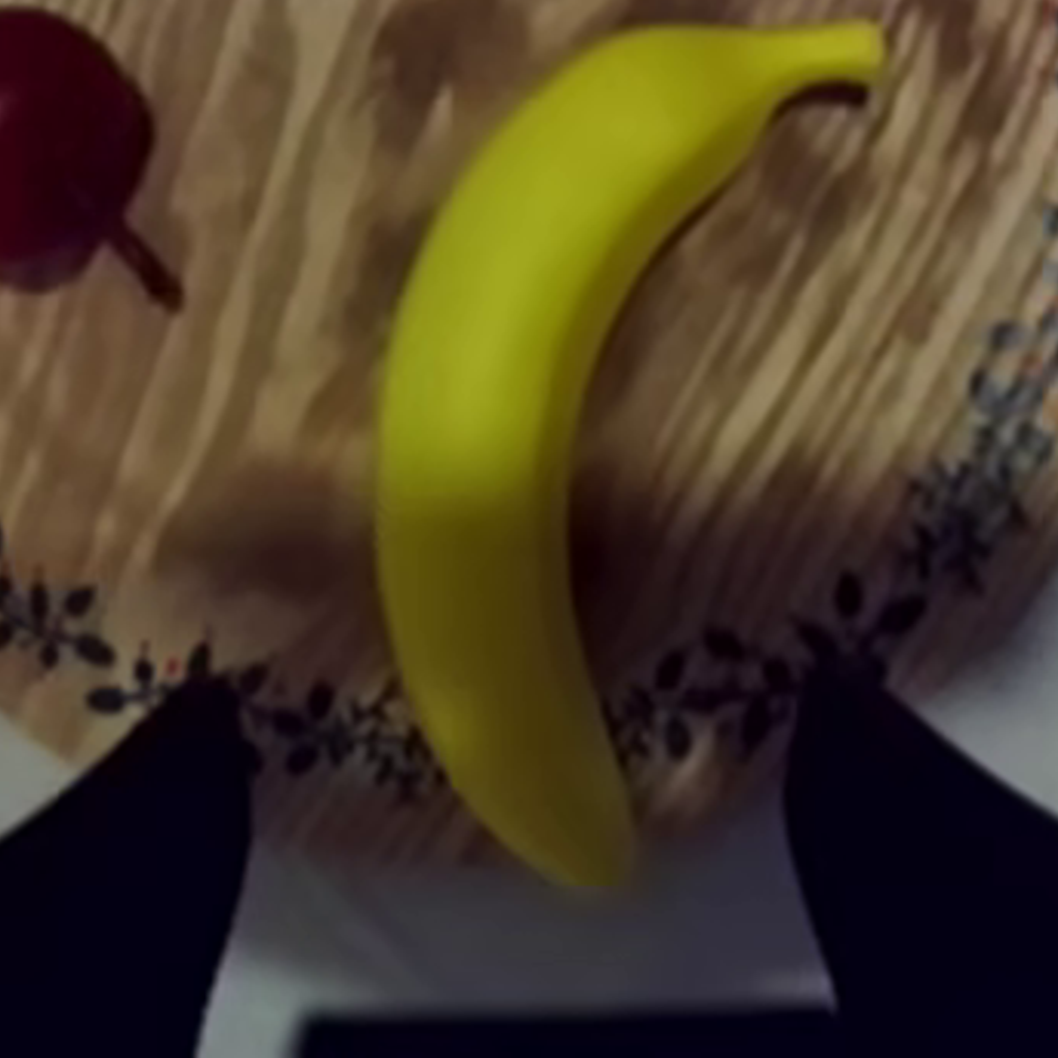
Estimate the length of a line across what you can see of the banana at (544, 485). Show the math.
True size: about 13.6 cm
Endpoints: (451, 778), (693, 25)
Size in the image = sqrt((693 - 451)^2 + (778 - 25)^2) = 791 px
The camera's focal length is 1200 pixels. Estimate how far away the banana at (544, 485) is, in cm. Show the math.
Depth = focal length * true size / size in the image = 1200 * 13.6 / 791 = 20.6 cm
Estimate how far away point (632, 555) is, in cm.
22.1
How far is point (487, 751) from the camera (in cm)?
18.8
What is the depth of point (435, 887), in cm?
23.8
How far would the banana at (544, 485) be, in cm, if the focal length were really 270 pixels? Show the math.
Depth = focal length * true size / size in the image = 270 * 13.6 / 791 = 4.6 cm
